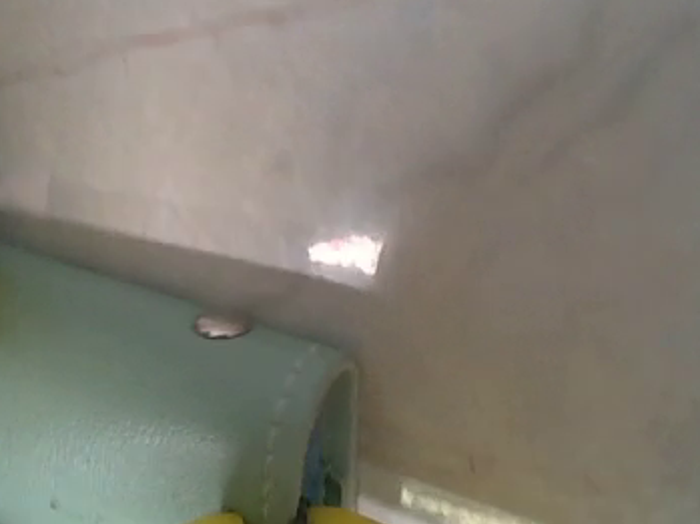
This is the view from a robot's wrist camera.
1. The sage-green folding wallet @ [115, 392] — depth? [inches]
4 inches
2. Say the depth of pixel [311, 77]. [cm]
8 centimetres
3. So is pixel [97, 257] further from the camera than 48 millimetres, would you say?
yes
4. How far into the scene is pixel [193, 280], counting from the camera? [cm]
10 centimetres
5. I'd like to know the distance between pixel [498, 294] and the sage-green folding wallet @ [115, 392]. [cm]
5 centimetres
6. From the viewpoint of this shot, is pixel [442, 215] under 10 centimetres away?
yes
